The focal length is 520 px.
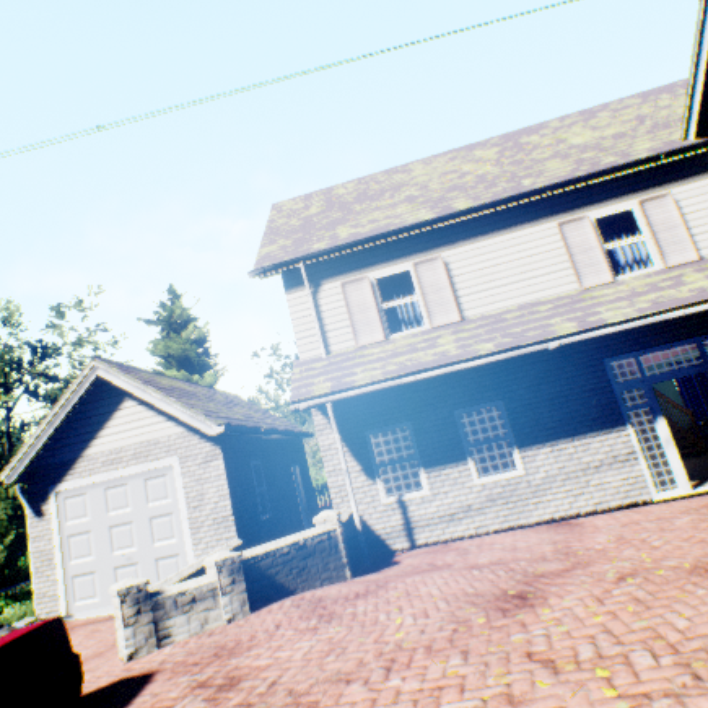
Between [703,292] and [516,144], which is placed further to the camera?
[516,144]

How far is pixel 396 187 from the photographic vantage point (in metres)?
15.7

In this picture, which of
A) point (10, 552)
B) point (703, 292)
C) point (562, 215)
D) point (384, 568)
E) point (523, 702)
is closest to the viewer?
point (523, 702)

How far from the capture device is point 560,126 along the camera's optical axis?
55.6 ft

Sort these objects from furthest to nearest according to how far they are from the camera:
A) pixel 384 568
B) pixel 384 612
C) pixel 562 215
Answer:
1. pixel 562 215
2. pixel 384 568
3. pixel 384 612

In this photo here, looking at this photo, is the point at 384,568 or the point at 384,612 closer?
the point at 384,612

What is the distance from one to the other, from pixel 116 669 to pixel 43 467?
7.74m

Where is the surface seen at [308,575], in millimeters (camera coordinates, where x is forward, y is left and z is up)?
(8638, 786, -3609)

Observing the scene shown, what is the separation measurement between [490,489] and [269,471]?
7005 mm

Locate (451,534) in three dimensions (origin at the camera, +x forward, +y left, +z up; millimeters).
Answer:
(11408, -1993, -3783)

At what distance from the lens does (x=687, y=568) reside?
6383 millimetres

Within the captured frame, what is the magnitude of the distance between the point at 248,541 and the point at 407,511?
155 inches

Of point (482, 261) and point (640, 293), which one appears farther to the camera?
point (482, 261)

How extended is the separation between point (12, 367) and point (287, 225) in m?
34.3

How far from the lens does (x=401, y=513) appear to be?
11560 mm

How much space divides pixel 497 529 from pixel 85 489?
9622 mm

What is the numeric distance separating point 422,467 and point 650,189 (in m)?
7.98

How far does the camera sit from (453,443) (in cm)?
1169

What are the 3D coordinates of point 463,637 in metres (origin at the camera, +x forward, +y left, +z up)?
(5.27, -1.02, -2.72)

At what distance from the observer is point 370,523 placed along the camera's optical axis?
11585mm

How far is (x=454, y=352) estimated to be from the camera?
11.0 meters

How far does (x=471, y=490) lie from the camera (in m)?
11.5

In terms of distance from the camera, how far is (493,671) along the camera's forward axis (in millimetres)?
4447
